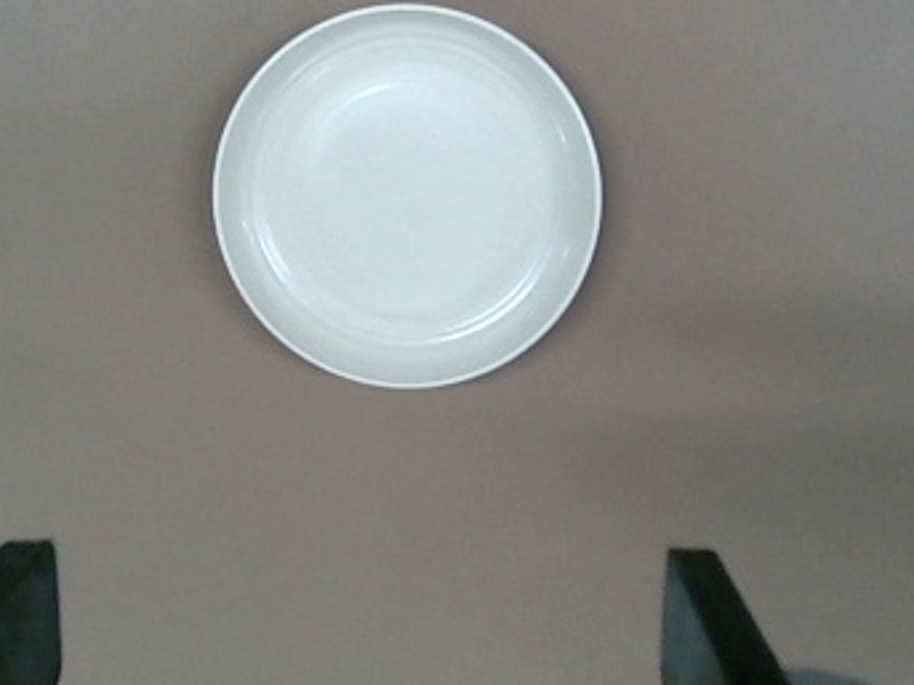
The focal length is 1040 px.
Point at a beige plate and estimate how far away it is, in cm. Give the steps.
Position in the image: (409, 195)
Endpoints: (271, 59), (546, 334)
Size in the image = sqrt((546 - 271)^2 + (334 - 59)^2) = 389 px
Actual size: about 20.0 cm
Depth = focal length * actual size / size in the image = 1040 * 20.0 / 389 = 53.5 cm
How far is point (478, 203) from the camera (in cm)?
54.5
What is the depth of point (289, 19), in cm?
54.1
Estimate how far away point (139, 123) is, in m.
0.55
